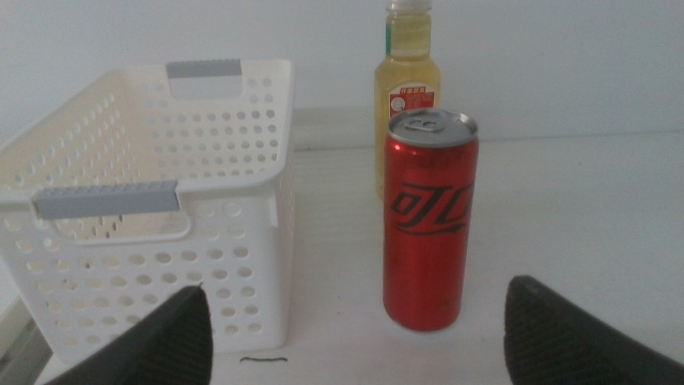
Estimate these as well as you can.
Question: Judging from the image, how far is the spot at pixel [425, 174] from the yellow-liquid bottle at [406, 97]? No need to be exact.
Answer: 18 centimeters

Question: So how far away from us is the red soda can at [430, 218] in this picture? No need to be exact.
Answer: 28 centimeters

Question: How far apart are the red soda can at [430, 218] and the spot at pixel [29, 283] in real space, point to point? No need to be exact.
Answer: 24 centimeters

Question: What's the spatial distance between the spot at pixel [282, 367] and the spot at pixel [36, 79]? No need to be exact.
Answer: 47 centimeters

